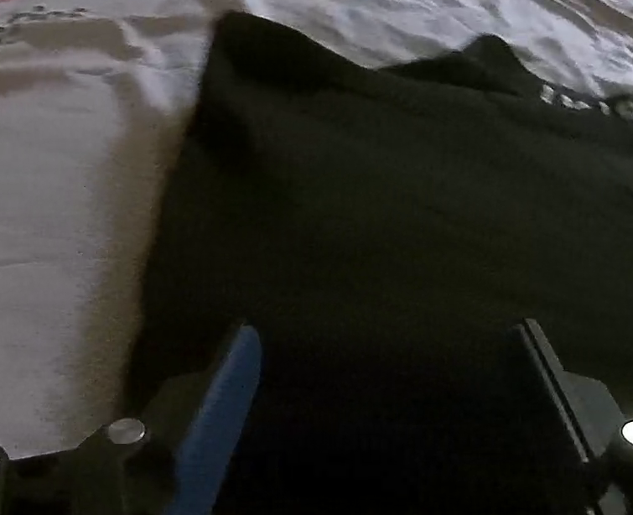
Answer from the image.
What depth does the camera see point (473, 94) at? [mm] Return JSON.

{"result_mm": 251}

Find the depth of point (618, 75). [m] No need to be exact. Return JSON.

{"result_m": 0.32}

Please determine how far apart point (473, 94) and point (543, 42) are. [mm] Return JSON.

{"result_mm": 119}

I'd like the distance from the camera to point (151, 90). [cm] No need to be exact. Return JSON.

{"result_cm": 25}

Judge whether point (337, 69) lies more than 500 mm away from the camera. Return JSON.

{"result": false}

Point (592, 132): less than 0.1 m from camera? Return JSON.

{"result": false}

